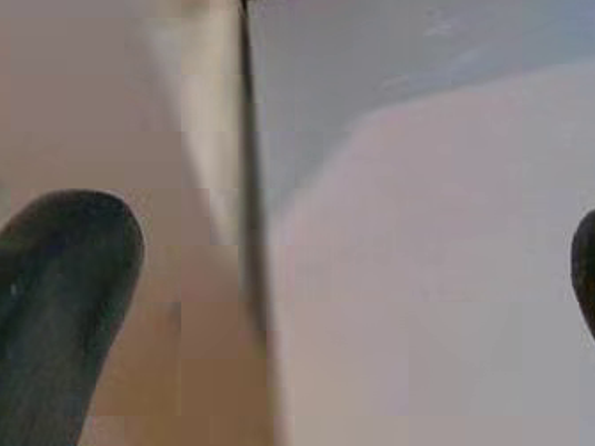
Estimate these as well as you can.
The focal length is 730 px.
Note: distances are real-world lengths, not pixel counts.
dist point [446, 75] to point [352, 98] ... 0.06 metres
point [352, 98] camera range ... 0.46 metres
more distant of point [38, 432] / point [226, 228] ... point [226, 228]
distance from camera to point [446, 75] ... 0.46 metres
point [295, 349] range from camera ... 0.28 metres
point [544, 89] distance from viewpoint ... 0.41 metres
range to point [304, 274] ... 0.32 metres
